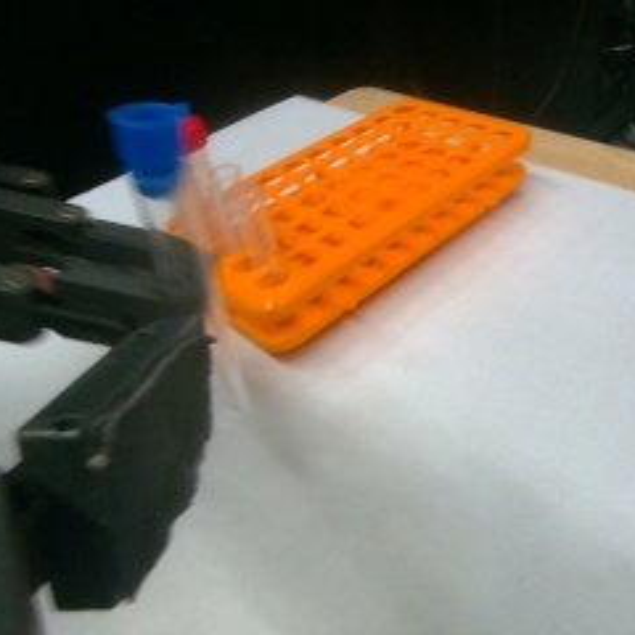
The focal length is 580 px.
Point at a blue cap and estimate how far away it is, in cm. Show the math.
Location: (144, 123)
Edges: (146, 104), (146, 194)
Apparent span = 194 - 104 = 90 px
Physical span ≈ 2.2 cm
Distance = focal length · physical span / apparent span = 580 · 2.2 / 90 = 14.2 cm
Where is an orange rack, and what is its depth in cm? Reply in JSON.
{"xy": [384, 189], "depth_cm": 35.9}
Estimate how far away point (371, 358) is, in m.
0.32
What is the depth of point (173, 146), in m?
0.14
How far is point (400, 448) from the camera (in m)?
0.27
